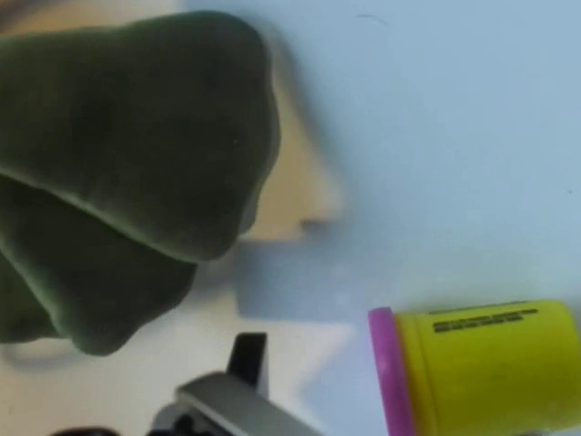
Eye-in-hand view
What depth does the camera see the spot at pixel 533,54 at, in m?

about 0.183 metres

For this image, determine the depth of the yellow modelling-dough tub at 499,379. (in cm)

about 18.4 centimetres

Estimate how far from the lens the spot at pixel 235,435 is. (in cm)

about 10.4 centimetres

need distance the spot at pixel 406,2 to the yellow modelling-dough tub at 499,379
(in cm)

about 10.7 centimetres

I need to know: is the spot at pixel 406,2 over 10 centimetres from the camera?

yes

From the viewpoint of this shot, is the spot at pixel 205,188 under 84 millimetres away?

no

